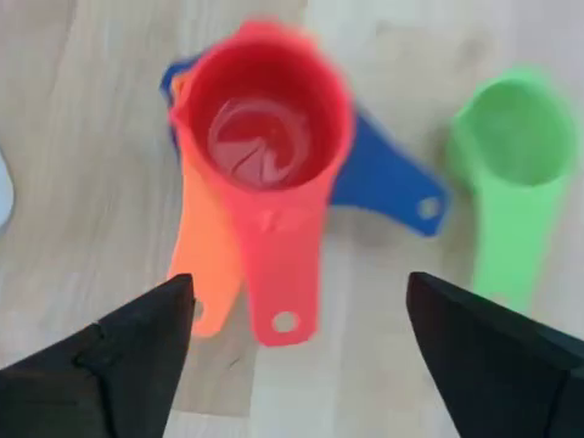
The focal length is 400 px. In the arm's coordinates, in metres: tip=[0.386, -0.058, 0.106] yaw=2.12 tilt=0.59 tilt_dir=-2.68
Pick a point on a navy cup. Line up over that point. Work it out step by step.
Navy cup: at (387, 180)
Spot straight below the gripper: (276, 297)
Error right in the image ≈ 0.054 m
Error up in the image ≈ 0.056 m
Image right, in the arm's axes = (cos(yaw), sin(yaw)) = (cos(2.12), sin(2.12)) = (-0.522, 0.853)
Image up, in the arm's axes = (-sin(yaw), cos(yaw)) = (-0.853, -0.522)
Move = error right × image right + error up × image up = 0.054 × (-0.522, 0.853) + 0.056 × (-0.853, -0.522) = (-0.076, 0.017) m
Target = tip + move = (0.386, -0.058) + (-0.076, 0.017) = (0.310, -0.041) m
Length of the move = √((-0.076)² + 0.017²) = 0.078 m
Lined up before the move (within 0.02 m)? 0.078 ≥ 0.02, so no
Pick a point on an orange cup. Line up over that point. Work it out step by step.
Orange cup: at (203, 263)
Spot straight below the gripper: (276, 297)
Error right in the image ≈ -0.032 m
Error up in the image ≈ 0.015 m
Image right, in the arm's axes = (cos(yaw), sin(yaw)) = (cos(2.12), sin(2.12)) = (-0.522, 0.853)
Image up, in the arm's axes = (-sin(yaw), cos(yaw)) = (-0.853, -0.522)
Move = error right × image right + error up × image up = -0.032 × (-0.522, 0.853) + 0.015 × (-0.853, -0.522) = (0.004, -0.035) m
Target = tip + move = (0.386, -0.058) + (0.004, -0.035) = (0.390, -0.093) m
Length of the move = √(0.004² + (-0.035)²) = 0.035 m
Lined up before the move (within 0.02 m)? 0.035 ≥ 0.02, so no
